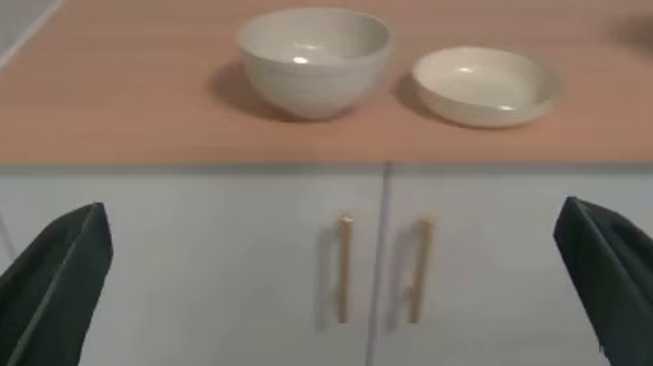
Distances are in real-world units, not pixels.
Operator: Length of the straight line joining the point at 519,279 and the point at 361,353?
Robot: About 19.5 cm.
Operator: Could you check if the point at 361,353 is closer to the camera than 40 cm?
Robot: no
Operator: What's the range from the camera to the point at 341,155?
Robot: Maybe 51.4 cm.
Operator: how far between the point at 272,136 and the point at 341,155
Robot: Just about 6.2 cm.
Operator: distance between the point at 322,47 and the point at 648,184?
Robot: Around 32.6 cm, point to point.
